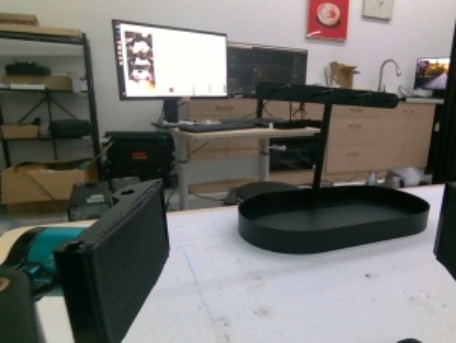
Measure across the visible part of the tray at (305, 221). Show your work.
Actual size: about 26.2 cm
Edge pixels: (238, 226), (428, 212)
Size in the image = sqrt((428 - 238)^2 + (226 - 212)^2) = 191 px
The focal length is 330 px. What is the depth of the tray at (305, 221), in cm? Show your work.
Depth = focal length * actual size / size in the image = 330 * 26.2 / 191 = 45.3 cm
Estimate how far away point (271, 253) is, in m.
0.387
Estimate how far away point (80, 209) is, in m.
1.366
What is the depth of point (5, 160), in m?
2.591
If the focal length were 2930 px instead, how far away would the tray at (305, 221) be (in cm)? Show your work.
Depth = focal length * actual size / size in the image = 2930 * 26.2 / 191 = 401.9 cm
